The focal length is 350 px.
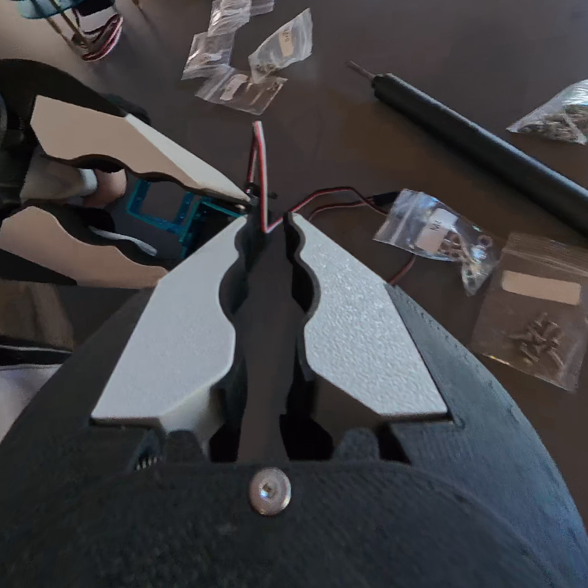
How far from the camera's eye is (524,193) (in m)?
0.179

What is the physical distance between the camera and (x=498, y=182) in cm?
18.9

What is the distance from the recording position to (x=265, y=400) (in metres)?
0.184

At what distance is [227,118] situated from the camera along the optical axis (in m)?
0.249

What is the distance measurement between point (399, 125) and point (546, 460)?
0.202 metres

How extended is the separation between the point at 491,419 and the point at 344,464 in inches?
1.19

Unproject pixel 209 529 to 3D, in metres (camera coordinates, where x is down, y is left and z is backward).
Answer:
(0.030, 0.012, -0.051)

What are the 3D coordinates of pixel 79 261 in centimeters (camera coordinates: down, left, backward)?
(-1.6, 9.8, -15.2)

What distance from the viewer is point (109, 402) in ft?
0.223

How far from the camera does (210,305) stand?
0.089m

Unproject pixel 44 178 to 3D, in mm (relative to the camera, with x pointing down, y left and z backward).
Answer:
(-60, 128, -164)

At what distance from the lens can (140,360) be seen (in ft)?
0.247

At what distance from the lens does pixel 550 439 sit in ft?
0.508

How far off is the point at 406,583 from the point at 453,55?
27.6 cm

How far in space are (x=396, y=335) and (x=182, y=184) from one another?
4.42 inches

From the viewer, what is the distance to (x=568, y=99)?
18.2cm
